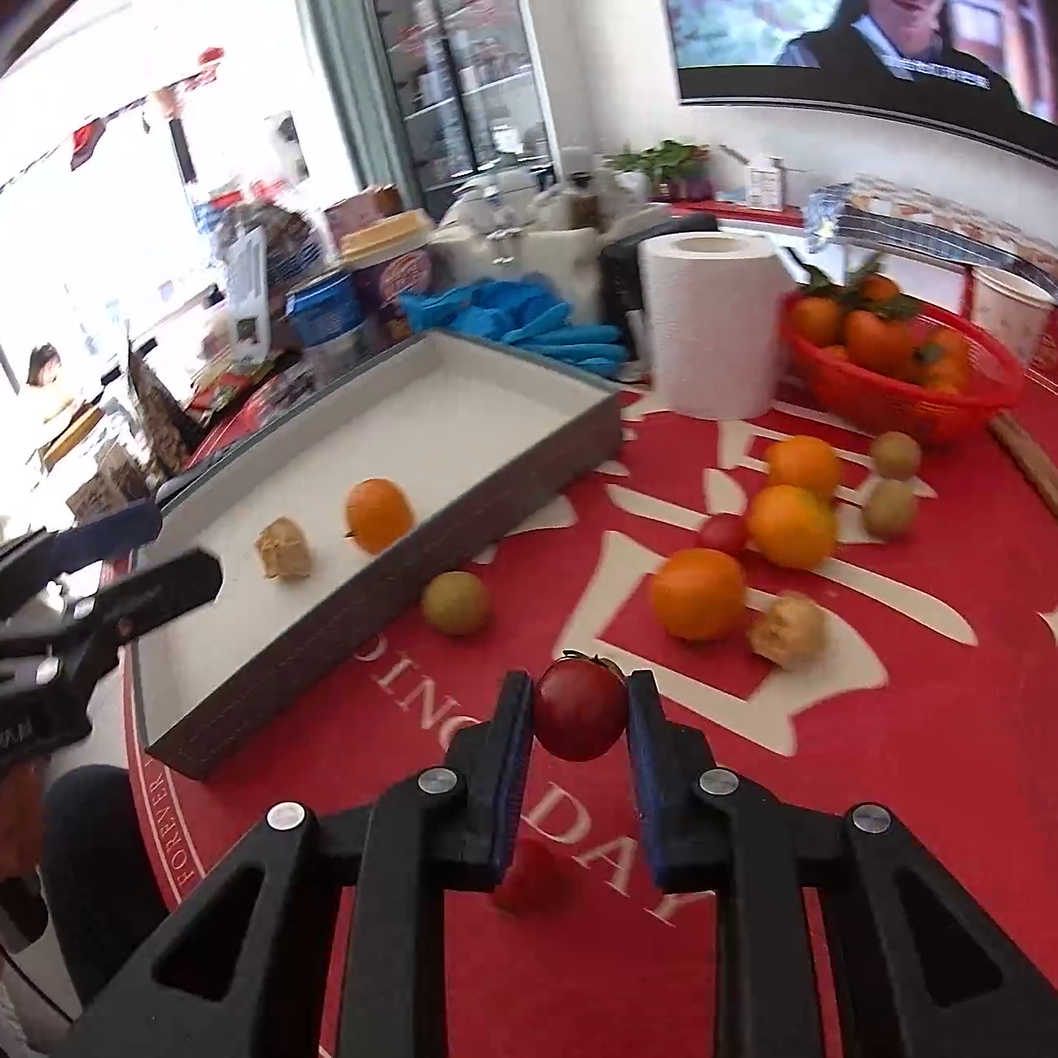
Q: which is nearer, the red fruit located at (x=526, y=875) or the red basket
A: the red fruit
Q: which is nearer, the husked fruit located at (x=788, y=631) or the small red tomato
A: the small red tomato
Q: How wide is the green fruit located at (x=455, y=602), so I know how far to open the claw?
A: 2.8 centimetres
